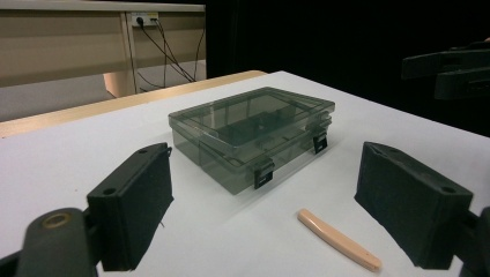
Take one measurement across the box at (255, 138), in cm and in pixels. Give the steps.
Actual span ≈ 20.6 cm
Edge pixels: (188, 157), (331, 117)
Span in the image = √((331 − 188)² + (157 − 117)²) = 148 px
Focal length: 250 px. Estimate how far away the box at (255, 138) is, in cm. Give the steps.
Distance = focal length × actual span ÷ span in the image = 250 × 20.6 ÷ 148 = 34.8 cm
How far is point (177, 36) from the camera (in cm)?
168.7
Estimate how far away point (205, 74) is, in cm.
230.0
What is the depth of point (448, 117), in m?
0.785
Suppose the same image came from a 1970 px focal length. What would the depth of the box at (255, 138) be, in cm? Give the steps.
Distance = focal length × actual span ÷ span in the image = 1970 × 20.6 ÷ 148 = 274.2 cm
